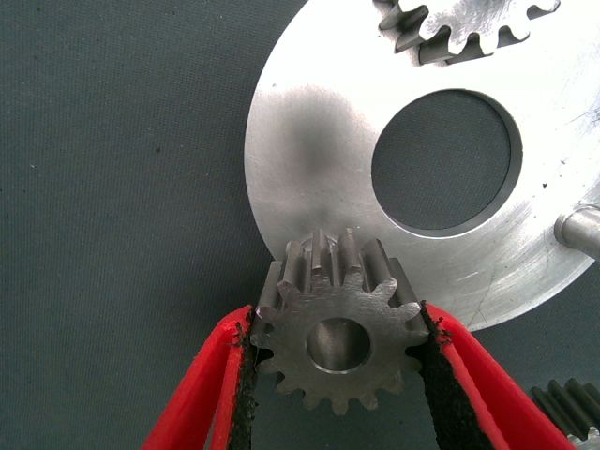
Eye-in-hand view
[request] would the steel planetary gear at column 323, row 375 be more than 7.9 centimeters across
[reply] No.
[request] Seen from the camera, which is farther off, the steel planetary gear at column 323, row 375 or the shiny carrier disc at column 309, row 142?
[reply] shiny carrier disc
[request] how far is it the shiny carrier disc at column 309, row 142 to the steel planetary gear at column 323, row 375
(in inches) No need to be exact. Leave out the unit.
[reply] 3
